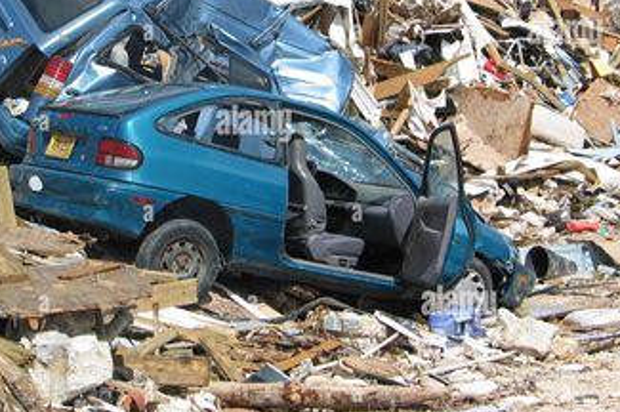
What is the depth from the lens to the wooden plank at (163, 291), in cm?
782.0
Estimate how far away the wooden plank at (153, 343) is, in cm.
752.7
